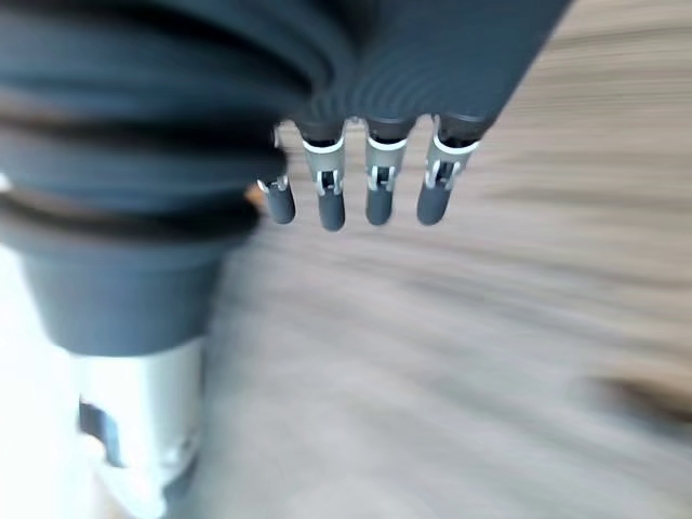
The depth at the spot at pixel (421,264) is 60.8 cm.
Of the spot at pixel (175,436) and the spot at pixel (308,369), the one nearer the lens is the spot at pixel (175,436).
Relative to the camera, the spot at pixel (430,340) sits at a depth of 57.9 cm.
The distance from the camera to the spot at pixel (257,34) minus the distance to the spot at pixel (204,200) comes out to -2.4 cm.
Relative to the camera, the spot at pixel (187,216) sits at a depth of 8.0 cm.
